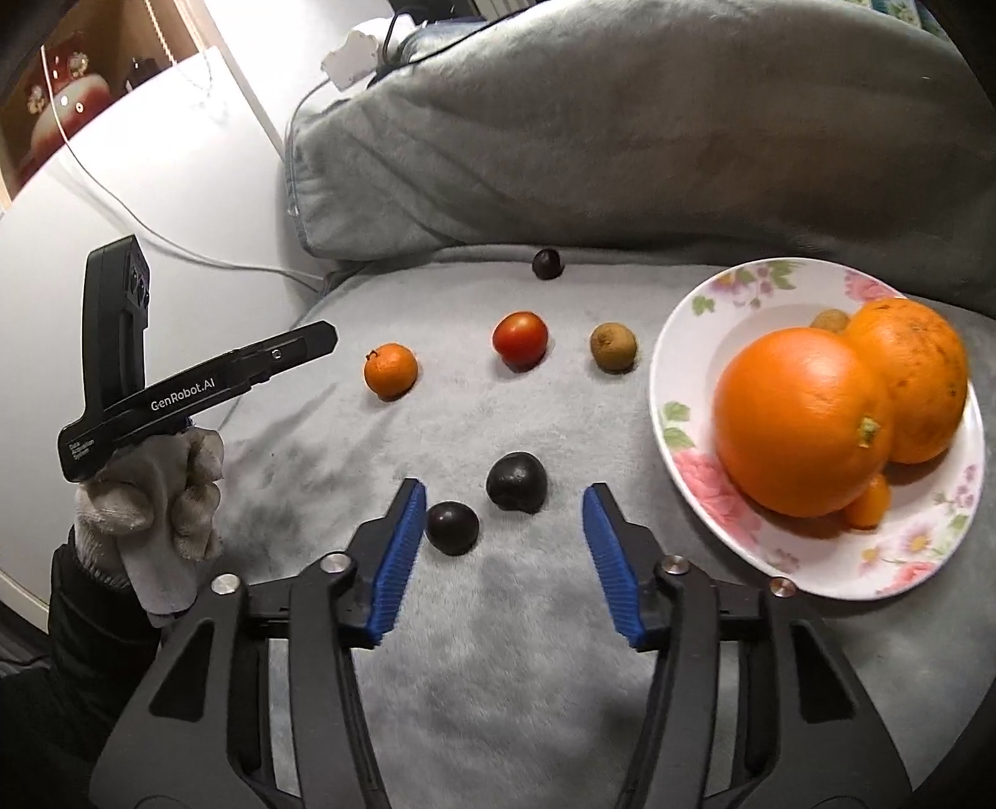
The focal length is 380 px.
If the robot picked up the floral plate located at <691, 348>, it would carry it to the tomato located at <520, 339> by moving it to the left in the frame.
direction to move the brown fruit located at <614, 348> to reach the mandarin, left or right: left
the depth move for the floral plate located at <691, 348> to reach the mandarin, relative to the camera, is farther
